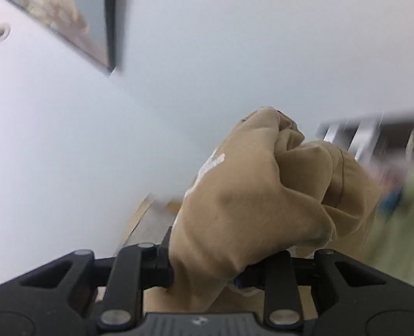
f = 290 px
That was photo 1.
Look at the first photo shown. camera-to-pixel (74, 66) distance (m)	1.27
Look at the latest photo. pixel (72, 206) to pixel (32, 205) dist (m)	0.21
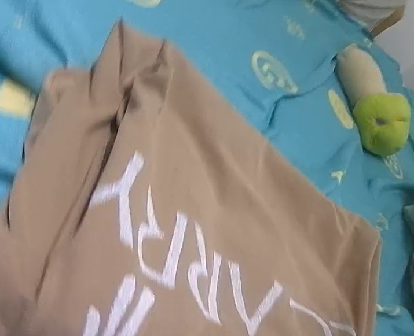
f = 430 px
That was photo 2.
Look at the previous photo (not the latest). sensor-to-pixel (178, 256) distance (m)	0.10
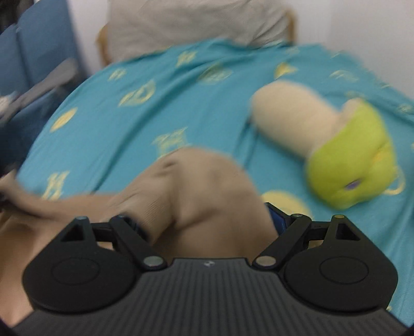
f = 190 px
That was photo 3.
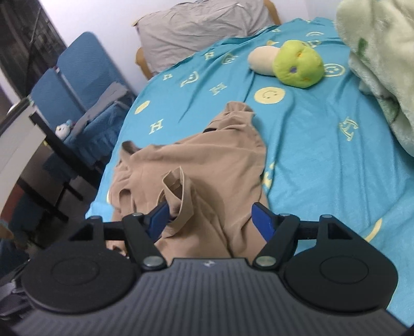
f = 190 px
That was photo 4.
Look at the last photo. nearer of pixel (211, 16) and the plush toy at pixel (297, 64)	plush toy at pixel (297, 64)
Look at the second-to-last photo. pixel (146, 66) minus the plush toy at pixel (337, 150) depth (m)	0.32
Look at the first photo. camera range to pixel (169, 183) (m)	1.42
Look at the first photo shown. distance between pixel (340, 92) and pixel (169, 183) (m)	1.09
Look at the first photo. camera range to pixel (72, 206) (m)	1.30
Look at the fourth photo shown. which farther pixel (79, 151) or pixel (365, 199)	pixel (79, 151)
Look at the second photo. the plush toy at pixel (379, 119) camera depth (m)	0.66
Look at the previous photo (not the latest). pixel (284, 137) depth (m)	0.20
